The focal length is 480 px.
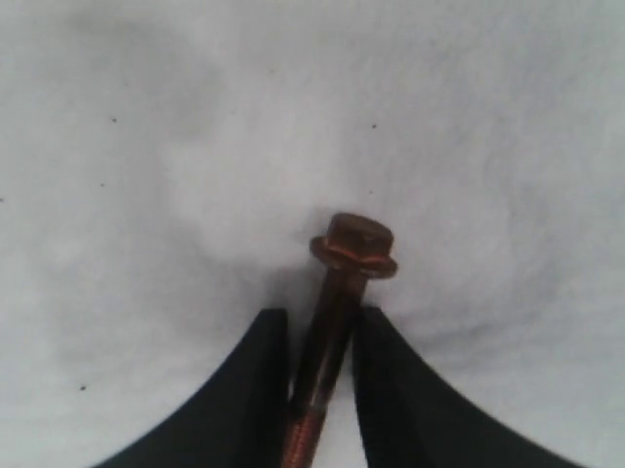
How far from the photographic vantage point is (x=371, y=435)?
96mm

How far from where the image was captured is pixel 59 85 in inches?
4.75

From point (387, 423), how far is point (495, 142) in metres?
0.075

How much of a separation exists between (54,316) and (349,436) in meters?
0.087

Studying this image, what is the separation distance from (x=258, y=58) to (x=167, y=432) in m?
0.085

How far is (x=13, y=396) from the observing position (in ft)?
0.442

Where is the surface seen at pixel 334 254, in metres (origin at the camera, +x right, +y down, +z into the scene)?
(0.005, 0.010, 0.110)

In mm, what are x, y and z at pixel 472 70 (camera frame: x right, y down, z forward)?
(39, -35, 118)

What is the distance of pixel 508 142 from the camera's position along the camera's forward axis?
12.1cm

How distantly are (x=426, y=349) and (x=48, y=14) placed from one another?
0.419 ft

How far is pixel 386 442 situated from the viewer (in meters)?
0.080

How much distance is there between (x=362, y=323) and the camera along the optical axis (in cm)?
10.7

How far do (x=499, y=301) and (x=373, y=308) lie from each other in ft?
0.122

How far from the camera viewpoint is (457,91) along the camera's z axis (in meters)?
0.119

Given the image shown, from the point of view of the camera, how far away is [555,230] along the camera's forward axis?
124 mm

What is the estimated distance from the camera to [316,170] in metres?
0.123

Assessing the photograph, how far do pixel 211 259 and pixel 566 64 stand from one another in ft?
0.331

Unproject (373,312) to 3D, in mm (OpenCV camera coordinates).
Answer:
(14, 23, 111)
